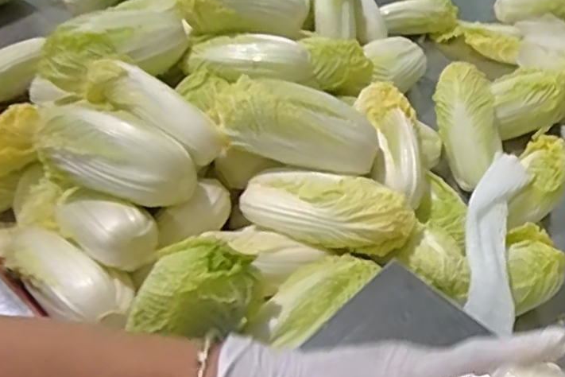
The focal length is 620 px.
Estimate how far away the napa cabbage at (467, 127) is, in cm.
74.3
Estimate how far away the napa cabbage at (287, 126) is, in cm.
61.0
